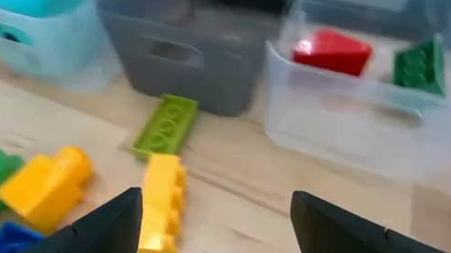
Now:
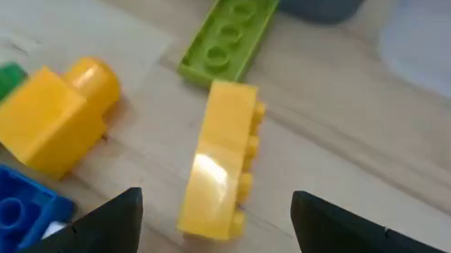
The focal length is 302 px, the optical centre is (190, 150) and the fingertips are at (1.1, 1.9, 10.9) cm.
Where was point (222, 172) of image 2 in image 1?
[157, 210]
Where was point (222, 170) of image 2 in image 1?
[157, 209]
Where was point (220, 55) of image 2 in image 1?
[160, 140]
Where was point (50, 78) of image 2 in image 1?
[44, 160]
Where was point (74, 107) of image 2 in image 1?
[60, 178]
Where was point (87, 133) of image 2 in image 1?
[69, 196]
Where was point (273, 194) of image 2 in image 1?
[199, 226]
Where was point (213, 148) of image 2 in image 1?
[151, 196]
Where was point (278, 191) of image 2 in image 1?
[203, 227]
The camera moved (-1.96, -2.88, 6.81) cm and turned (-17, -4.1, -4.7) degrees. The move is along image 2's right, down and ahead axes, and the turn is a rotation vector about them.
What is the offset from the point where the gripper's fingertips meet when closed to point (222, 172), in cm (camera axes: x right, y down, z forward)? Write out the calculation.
Same point in image 1: (157, 210)
Lens distortion: small
Corrected for the turn = (157, 210) rotated by (17, 4.1, 4.7) degrees = (178, 118)
Disparity in y = 118 − 172 = -54 px
Pixels from centre = 118 − 150 = -32 px
Depth = (focal length × move down − pixels from centre × move ahead) / disparity = (302 × (-2.88) − (-32) × 6.81) / (-54) = (-869.76 − (-217.92)) / (-54) = -651.84 / (-54) = 12.1 cm
Right of the camera = (x − centre x) × depth / focal length = (222 − 190) × 12.1 / 302 = 1.3 cm
Down from the camera = (y − centre y) × depth / focal length = (172 − 150) × 12.1 / 302 = 0.9 cm
Offset = (right, down, depth) − fingertips = (1.3, 0.9, 12.1) − (1.1, 1.9, 10.9) = (0.2, -1.0, 1.2) cm
Between the fingers? maybe
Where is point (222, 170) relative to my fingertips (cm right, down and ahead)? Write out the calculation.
Same point in image 1: (157, 209)
Lens distortion: small
Corrected for the turn = (157, 209) rotated by (17, 4.1, 4.7) degrees = (178, 117)
Disparity in y = 117 − 170 = -53 px
Pixels from centre = 117 − 150 = -33 px
Depth = (focal length × move down − pixels from centre × move ahead) / disparity = (302 × (-2.88) − (-33) × 6.81) / (-53) = (-869.76 − (-224.73)) / (-53) = -645.03 / (-53) = 12.2 cm
Right of the camera = (x − centre x) × depth / focal length = (222 − 190) × 12.2 / 302 = 1.3 cm
Down from the camera = (y − centre y) × depth / focal length = (170 − 150) × 12.2 / 302 = 0.8 cm
Offset = (right, down, depth) − fingertips = (1.3, 0.8, 12.2) − (1.1, 1.9, 10.9) = (0.2, -1.1, 1.3) cm
Between the fingers? no
